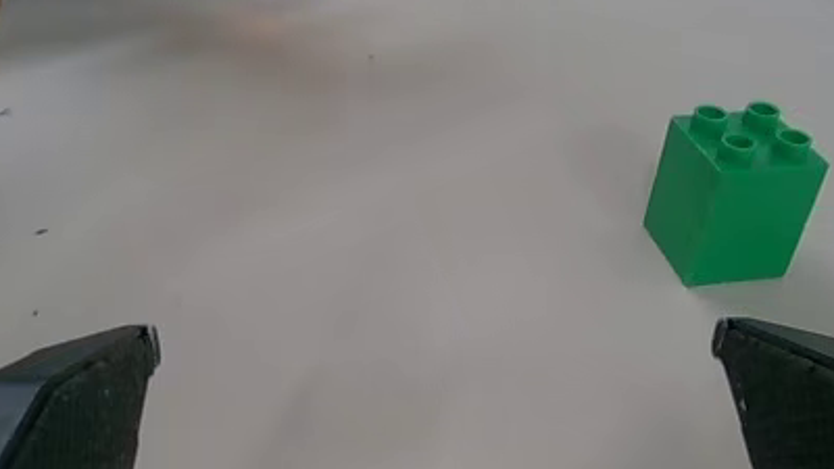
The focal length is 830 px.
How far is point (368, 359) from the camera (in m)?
0.21
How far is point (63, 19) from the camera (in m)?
0.36
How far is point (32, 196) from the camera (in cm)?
26.5
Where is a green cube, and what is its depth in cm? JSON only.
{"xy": [741, 176], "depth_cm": 21.1}
